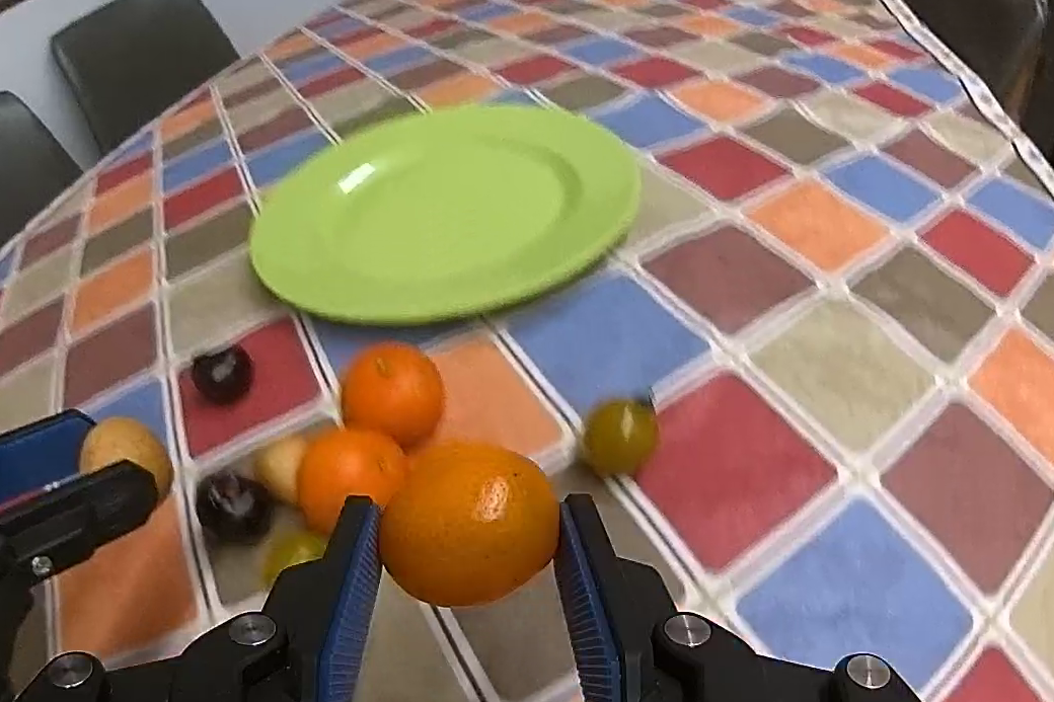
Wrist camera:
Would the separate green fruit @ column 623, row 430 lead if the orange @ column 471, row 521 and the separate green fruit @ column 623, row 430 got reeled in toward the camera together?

No.

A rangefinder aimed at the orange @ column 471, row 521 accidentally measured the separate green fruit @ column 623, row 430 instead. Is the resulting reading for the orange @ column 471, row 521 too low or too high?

Too high.

